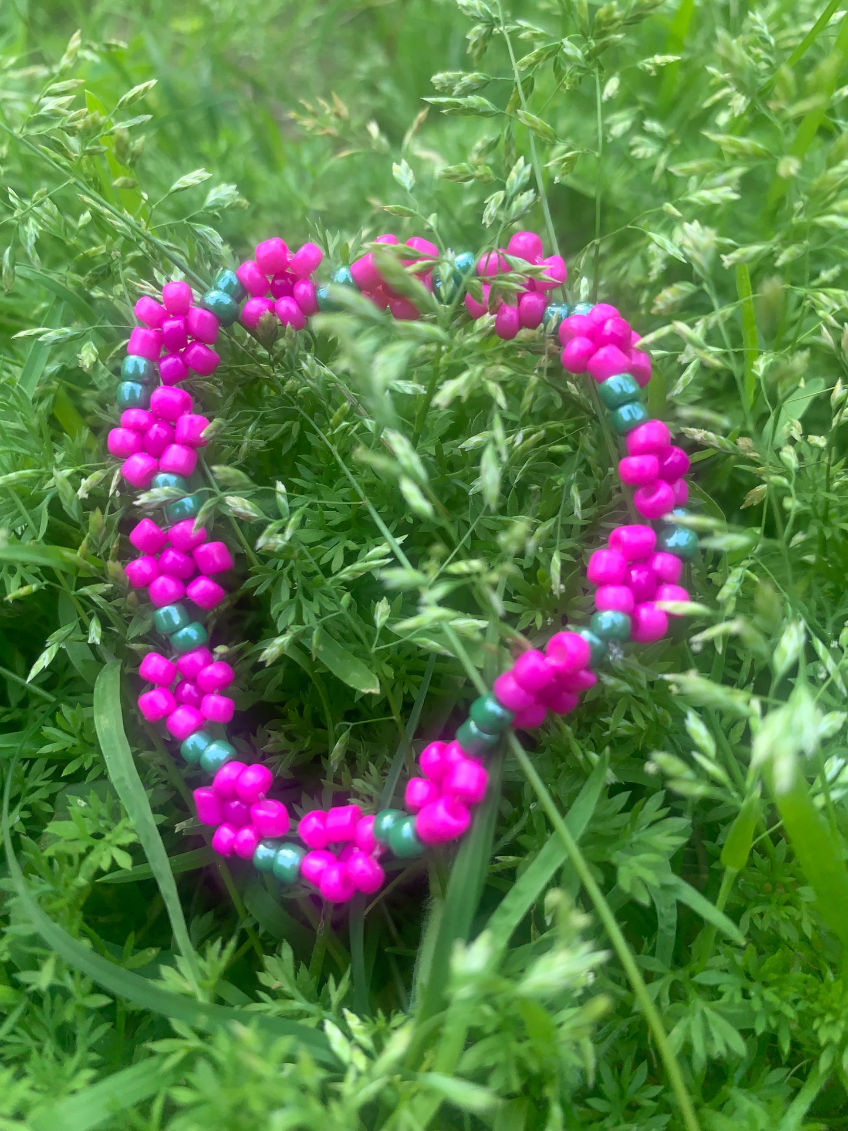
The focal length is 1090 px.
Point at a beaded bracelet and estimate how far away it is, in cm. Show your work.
Position in the image: (203, 557)
Opposite edges: (276, 874), (466, 255)
Size in the image = sqrt((466 - 276)^2 + (874 - 255)^2) = 648 px
Real size ≈ 7.0 cm
Depth = focal length * real size / size in the image = 1090 * 7.0 / 648 = 11.8 cm
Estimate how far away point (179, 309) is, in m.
0.125
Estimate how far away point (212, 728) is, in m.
0.122
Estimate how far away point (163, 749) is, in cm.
12.3
